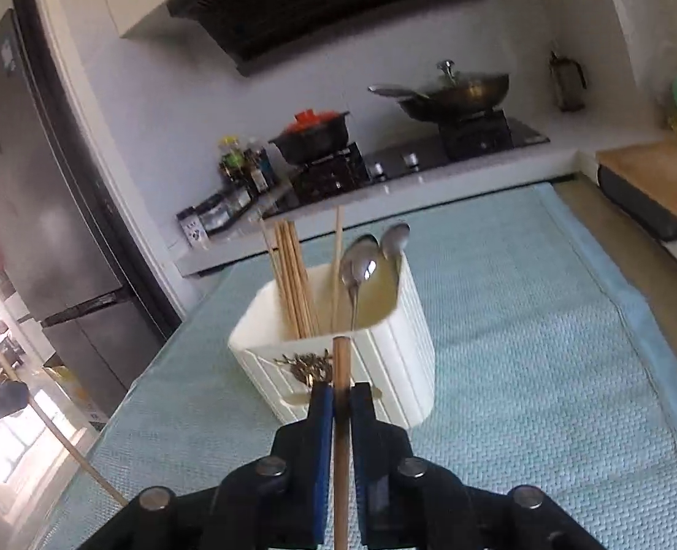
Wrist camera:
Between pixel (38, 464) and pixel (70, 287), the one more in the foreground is pixel (70, 287).
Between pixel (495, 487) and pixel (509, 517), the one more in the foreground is pixel (509, 517).
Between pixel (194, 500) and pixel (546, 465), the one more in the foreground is pixel (194, 500).
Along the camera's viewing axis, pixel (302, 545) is 62 mm out.
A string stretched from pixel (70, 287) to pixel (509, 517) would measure 1423 mm.
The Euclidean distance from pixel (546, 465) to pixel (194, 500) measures 272 mm.
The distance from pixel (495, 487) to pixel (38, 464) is 3455 mm.
